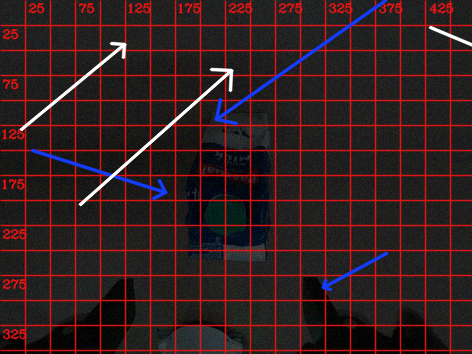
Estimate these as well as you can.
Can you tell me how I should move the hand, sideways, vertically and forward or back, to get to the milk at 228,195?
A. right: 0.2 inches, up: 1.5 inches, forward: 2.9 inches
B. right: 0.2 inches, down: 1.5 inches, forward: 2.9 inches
A. right: 0.2 inches, up: 1.5 inches, forward: 2.9 inches
